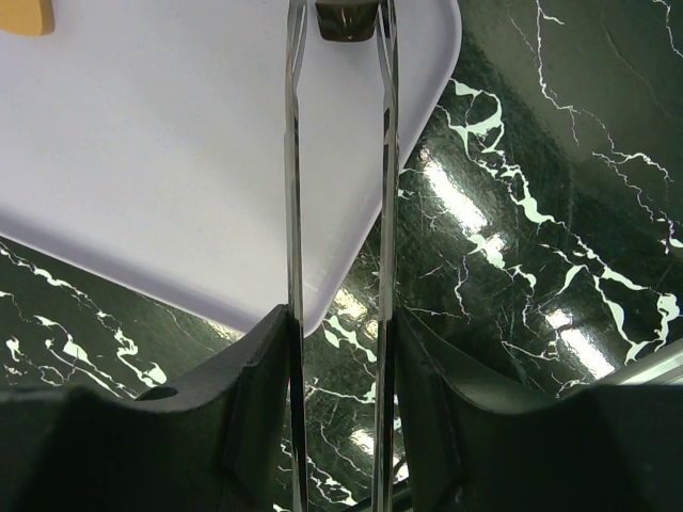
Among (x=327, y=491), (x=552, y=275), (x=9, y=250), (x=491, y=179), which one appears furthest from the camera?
(x=327, y=491)

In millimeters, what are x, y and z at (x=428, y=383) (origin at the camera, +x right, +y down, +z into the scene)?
(17, 25, 84)

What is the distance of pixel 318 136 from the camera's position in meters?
0.219

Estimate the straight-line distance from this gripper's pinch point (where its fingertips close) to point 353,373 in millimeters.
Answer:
156

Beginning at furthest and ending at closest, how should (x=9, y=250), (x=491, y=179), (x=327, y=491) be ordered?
(x=327, y=491), (x=9, y=250), (x=491, y=179)

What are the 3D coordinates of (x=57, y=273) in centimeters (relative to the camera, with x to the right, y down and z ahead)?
(-19.2, 0.9, 27.6)

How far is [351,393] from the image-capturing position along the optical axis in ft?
0.990

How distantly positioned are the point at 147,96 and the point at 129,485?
219 millimetres

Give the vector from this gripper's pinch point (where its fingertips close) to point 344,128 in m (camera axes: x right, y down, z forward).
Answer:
(0.001, -0.088, 0.067)

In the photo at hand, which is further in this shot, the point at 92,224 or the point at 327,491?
the point at 327,491

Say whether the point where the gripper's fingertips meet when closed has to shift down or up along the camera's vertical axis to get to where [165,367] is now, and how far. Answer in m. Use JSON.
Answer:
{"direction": "down", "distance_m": 0.059}

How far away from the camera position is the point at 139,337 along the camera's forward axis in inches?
11.60

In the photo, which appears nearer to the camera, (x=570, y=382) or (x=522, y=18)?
(x=522, y=18)

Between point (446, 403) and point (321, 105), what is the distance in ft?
0.580

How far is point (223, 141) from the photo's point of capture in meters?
0.224

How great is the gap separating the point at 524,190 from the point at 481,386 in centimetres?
17.7

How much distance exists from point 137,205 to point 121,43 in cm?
8.6

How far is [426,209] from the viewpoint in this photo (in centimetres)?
23.6

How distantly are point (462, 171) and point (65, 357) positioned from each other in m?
0.310

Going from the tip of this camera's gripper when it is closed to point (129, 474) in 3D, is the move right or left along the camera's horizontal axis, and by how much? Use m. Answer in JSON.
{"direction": "left", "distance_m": 0.022}

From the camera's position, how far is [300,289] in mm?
256

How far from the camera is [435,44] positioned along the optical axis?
19.4 cm

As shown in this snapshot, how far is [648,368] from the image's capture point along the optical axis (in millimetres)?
271

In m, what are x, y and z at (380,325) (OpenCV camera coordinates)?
(0.022, 0.041, 0.261)

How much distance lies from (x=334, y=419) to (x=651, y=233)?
0.240 meters

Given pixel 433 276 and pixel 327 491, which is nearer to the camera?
pixel 433 276

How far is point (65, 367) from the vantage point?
314 mm
